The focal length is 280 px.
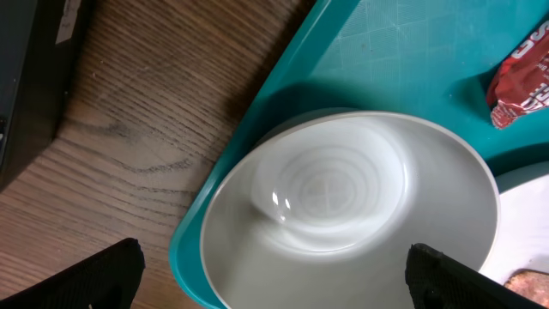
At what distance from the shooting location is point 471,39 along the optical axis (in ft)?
0.405

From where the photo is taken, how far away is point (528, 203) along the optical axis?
0.160 m

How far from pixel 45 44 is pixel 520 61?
0.615ft

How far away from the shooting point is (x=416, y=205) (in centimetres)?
14.7

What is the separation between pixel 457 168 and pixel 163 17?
14.1 cm

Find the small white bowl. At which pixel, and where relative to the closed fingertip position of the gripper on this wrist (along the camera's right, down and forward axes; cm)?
[326,184], offset (2.9, -1.8, 5.6)

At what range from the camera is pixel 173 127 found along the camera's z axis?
0.462 feet

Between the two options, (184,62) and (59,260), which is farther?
(59,260)

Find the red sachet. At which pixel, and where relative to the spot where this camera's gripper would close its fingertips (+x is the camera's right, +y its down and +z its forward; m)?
(520, 81), offset (0.107, -0.065, 0.024)

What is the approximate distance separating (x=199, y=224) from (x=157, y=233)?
0.037m

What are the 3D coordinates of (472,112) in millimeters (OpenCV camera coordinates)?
(98, -22, 138)

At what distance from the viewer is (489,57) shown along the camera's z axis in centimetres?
12.7

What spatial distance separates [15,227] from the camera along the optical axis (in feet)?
0.539

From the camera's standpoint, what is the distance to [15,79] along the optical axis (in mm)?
86

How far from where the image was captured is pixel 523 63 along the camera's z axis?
12.1cm

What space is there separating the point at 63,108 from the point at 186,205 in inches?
3.09

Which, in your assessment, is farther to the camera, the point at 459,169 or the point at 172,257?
the point at 172,257

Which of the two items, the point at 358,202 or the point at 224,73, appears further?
the point at 358,202

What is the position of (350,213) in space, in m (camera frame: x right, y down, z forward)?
(0.043, 0.033, 0.160)
